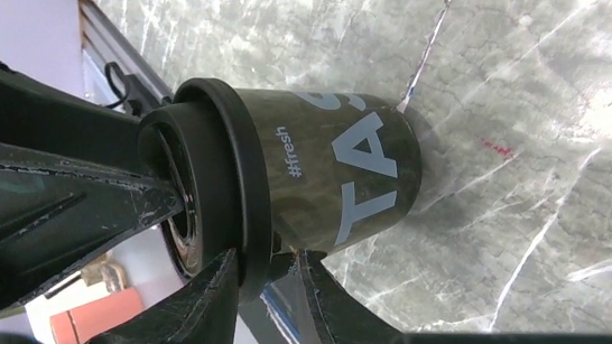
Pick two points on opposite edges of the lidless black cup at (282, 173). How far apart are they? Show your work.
True size ≈ 6.8 cm
Edges: (238, 90), (323, 251)
Apparent size = sqrt((323 - 238)^2 + (251 - 90)^2) = 182 px
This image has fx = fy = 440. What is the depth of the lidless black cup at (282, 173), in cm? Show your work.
Depth = focal length * true size / apparent size = 440 * 6.8 / 182 = 16.4 cm
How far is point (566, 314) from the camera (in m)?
0.166
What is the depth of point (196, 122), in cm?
15.0
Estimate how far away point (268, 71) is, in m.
0.287
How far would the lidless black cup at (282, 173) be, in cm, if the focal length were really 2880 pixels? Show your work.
Depth = focal length * true size / apparent size = 2880 * 6.8 / 182 = 107.6 cm
